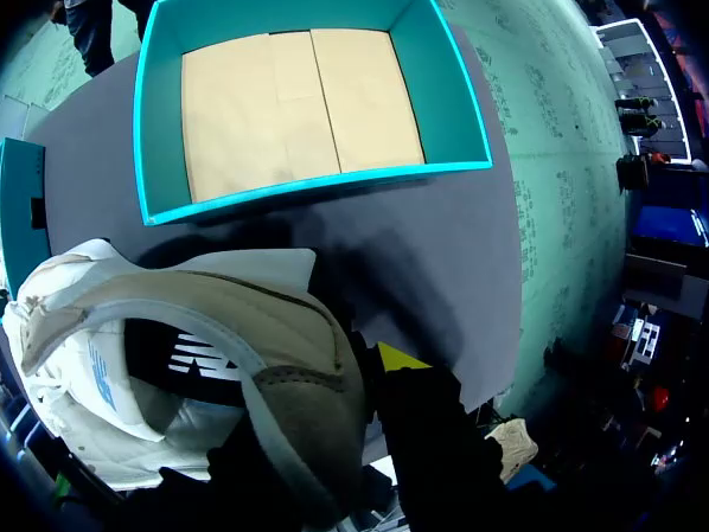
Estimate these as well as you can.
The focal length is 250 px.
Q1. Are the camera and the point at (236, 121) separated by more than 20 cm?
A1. yes

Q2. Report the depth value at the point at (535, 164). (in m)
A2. 1.509 m

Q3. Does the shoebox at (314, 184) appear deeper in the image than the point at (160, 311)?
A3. yes

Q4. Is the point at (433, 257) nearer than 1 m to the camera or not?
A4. yes

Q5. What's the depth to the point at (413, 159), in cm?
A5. 35.8 cm

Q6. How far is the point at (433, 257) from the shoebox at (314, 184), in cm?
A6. 27.7 cm

